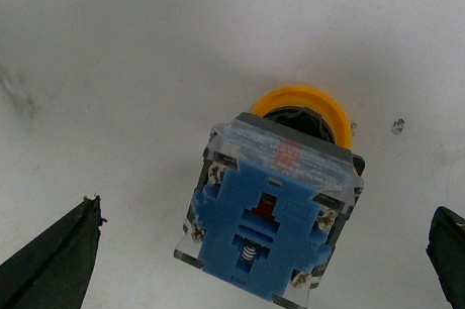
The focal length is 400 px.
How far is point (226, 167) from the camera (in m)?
0.09
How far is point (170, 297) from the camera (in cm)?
19.8
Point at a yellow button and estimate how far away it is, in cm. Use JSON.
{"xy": [273, 208], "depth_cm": 8.8}
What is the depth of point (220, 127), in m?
0.10
